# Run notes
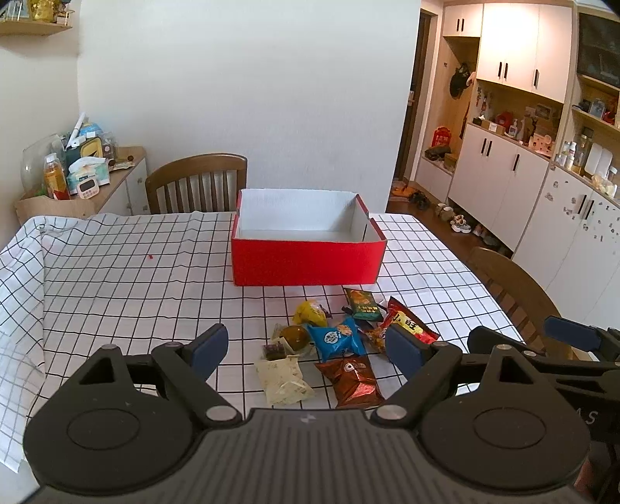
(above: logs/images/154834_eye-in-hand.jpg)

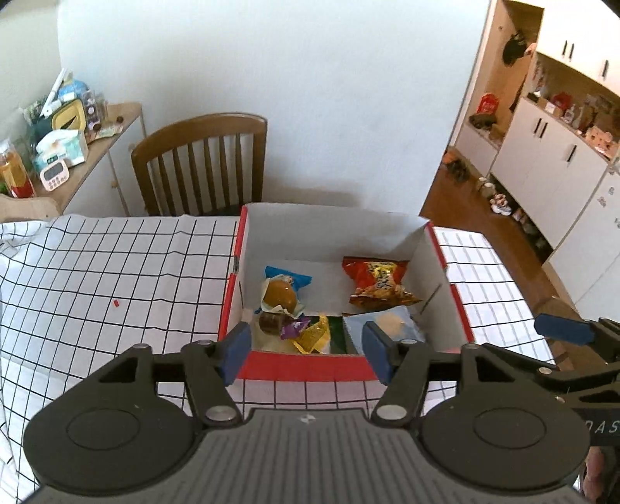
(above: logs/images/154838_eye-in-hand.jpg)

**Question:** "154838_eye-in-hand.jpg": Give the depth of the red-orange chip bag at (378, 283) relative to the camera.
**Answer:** 38.6 centimeters.

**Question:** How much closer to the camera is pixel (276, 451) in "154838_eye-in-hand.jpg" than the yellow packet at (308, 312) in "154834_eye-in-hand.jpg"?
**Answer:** 39.8 centimeters.

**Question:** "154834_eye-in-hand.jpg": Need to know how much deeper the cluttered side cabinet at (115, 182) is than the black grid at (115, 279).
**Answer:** 34.6 centimeters.

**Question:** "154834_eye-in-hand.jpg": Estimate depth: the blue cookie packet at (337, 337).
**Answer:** 40.0 centimeters.

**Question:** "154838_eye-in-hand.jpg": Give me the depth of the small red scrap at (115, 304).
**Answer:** 37.3 centimeters.

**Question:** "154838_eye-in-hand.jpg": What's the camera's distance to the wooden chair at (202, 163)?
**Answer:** 90.7 centimeters.

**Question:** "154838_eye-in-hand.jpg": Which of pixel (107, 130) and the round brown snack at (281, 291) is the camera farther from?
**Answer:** Pixel (107, 130).

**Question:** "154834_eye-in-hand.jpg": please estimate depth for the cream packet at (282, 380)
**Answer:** 35.0 centimeters.

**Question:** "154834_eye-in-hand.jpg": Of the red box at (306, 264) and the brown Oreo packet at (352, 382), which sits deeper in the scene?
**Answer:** The red box.

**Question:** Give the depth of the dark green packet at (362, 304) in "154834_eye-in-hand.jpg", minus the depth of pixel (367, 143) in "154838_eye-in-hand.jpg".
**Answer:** -64.8 centimeters.

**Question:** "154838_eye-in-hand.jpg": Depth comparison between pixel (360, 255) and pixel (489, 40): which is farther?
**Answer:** Pixel (489, 40).

